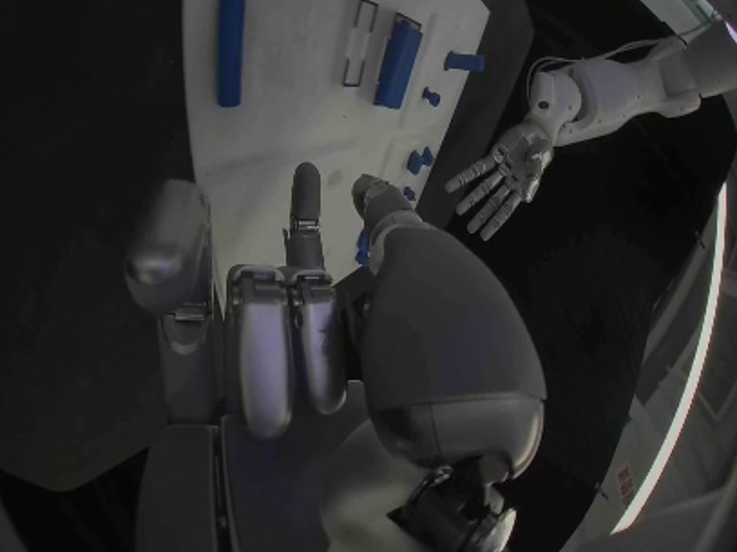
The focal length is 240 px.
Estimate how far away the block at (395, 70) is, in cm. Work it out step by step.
Real size ≈ 6.1 cm
Opposite edges: (386, 105), (410, 20)
Apparent size = sqrt((410 - 386)^2 + (105 - 20)^2) = 88 px
Distance = focal length * real size / apparent size = 240 * 6.1 / 88 = 16.6 cm
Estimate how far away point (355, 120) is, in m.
0.22
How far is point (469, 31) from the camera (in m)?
0.26
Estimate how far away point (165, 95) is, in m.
0.10
